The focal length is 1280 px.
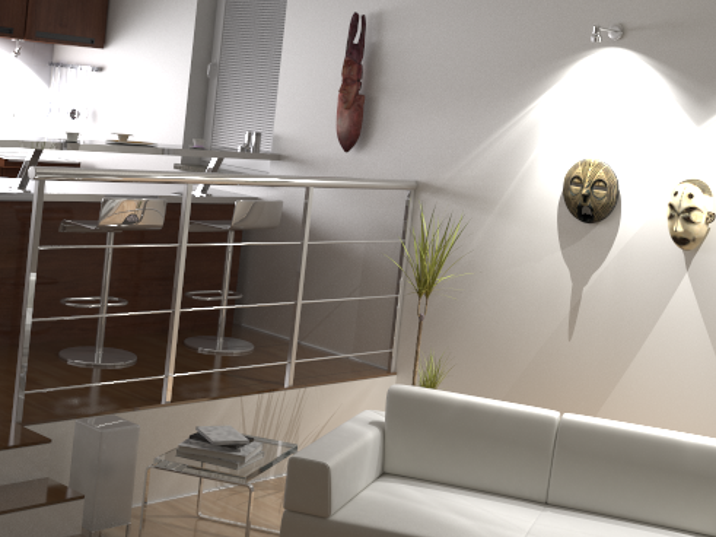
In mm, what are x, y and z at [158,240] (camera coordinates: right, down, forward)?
(-1123, -168, 7310)

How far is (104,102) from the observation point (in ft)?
29.0

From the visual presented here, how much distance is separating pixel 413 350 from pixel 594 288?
4.00ft

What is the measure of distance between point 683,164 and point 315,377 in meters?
2.21

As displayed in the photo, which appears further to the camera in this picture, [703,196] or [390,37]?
[390,37]

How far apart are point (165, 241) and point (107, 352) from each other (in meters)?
0.90

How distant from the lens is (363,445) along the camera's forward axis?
16.9 feet

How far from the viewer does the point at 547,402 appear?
6.32 metres

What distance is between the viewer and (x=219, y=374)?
6.56 meters

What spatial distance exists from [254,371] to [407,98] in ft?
5.47

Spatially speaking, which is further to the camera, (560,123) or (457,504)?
(560,123)

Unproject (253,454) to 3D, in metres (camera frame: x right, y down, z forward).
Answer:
(-0.42, 0.75, 5.31)

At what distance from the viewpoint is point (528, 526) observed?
4857 mm

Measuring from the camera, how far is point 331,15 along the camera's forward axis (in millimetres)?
7292

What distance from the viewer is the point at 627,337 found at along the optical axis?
599 centimetres

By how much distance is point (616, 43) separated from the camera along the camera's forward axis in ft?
19.6

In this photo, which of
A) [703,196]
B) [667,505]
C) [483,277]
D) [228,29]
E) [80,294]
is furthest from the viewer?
[228,29]

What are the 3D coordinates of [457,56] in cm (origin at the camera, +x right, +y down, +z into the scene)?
(52, -112, 666)

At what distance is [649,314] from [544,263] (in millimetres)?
636

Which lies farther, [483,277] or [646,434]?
[483,277]

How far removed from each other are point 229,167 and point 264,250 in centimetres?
74

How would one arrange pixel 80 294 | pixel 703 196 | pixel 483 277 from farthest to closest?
pixel 80 294, pixel 483 277, pixel 703 196

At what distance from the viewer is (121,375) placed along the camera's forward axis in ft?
20.8
